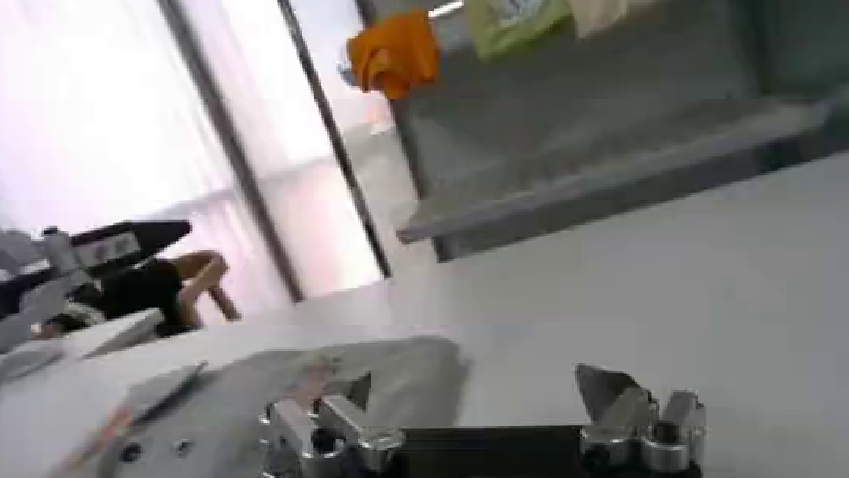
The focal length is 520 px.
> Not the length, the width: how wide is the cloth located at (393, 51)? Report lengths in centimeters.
18.5cm
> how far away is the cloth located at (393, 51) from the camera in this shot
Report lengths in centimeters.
105.5cm
